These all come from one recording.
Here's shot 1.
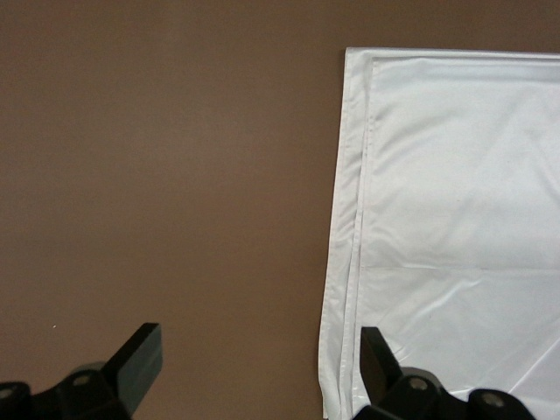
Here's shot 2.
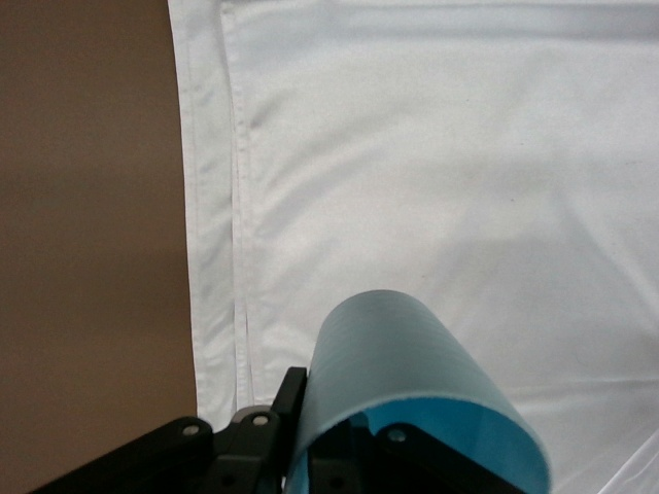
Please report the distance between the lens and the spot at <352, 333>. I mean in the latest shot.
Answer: ~15.3 centimetres
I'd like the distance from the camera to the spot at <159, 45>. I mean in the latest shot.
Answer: ~32.1 centimetres
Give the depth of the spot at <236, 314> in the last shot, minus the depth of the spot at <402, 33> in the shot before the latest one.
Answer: -18.3 centimetres
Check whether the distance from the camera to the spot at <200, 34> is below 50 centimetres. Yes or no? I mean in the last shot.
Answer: Yes
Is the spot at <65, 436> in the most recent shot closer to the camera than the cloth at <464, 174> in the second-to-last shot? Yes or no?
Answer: Yes
